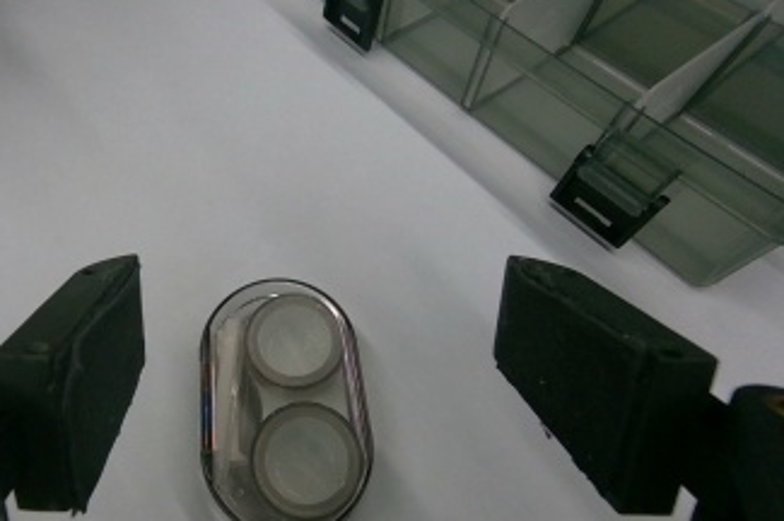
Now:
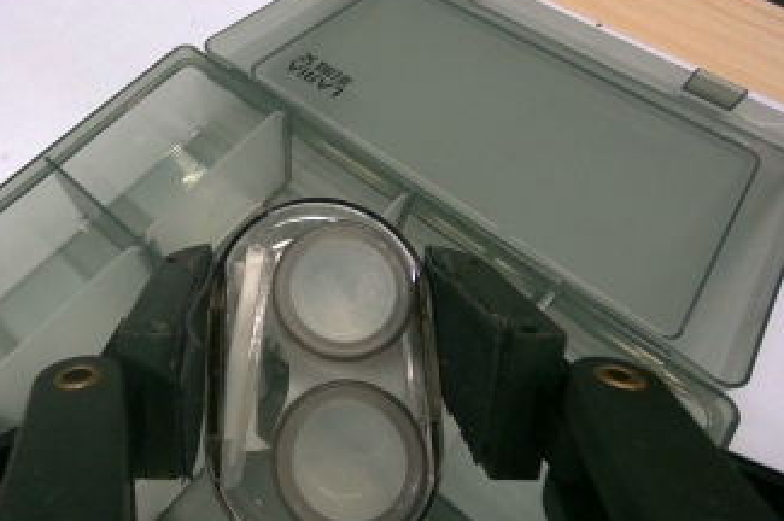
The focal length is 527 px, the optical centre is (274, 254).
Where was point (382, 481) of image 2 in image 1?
moved
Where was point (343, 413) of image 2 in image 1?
moved
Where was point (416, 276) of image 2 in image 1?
on the gripper
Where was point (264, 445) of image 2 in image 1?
moved
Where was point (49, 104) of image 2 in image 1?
out of view
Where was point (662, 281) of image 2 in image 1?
out of view
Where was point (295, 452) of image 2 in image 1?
moved
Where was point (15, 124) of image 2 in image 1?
out of view
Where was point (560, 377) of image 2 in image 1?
on the gripper
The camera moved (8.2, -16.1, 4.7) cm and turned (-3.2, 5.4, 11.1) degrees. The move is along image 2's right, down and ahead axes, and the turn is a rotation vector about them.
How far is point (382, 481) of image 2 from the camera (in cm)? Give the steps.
Same point in image 1: it moved, so can't triangulate
Estimated depth ~ 7.7 cm
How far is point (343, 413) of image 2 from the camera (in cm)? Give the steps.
Same point in image 1: it moved, so can't triangulate
Estimated depth ~ 8.0 cm
